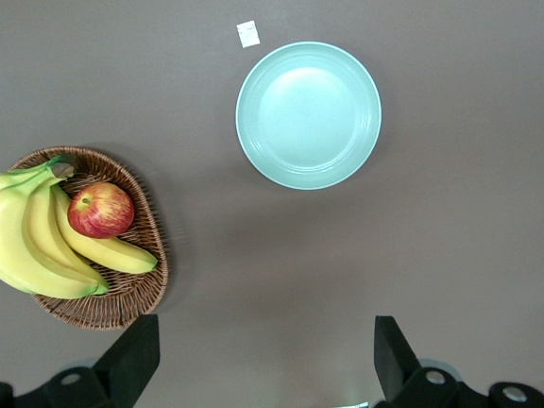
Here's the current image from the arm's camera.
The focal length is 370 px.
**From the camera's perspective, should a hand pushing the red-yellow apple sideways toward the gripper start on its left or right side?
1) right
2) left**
2) left

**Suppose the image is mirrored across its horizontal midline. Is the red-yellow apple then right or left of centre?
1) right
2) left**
2) left

